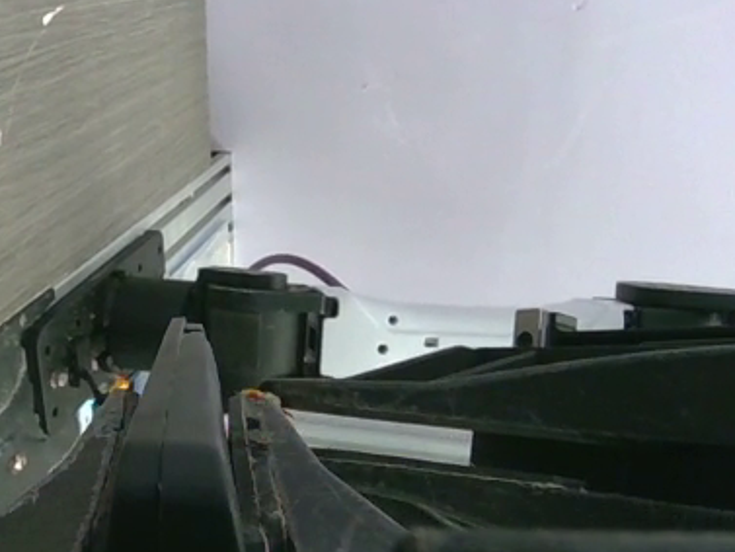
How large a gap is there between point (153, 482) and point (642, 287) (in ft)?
1.656

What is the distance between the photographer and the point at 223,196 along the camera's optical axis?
0.805m

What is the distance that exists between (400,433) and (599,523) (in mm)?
46

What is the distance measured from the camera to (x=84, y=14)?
0.494 metres

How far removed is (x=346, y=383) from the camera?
199 millimetres

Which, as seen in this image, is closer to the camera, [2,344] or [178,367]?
[178,367]

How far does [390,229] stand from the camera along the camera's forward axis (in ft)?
2.655

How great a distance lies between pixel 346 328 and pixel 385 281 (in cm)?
32.6

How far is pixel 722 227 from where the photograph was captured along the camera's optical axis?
30.56 inches

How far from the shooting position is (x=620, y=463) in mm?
195

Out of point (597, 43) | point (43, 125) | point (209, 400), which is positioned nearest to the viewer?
point (209, 400)

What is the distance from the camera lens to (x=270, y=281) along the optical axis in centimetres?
49.9

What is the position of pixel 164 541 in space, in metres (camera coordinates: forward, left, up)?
(0.080, 0.020, -0.026)

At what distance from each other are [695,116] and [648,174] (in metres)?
0.057

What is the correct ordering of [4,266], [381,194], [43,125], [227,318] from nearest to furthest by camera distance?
[4,266]
[43,125]
[227,318]
[381,194]

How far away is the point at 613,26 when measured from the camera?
2.390 ft

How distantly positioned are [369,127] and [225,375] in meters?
0.355

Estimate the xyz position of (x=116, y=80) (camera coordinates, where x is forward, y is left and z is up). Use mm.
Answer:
(548, 169, 131)

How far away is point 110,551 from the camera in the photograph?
7.5cm

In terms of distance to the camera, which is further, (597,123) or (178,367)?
(597,123)

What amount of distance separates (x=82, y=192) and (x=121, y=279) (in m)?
0.065

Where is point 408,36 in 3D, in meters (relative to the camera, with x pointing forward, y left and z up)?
(0.745, -0.031, 0.205)

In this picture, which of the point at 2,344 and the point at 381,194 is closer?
the point at 2,344
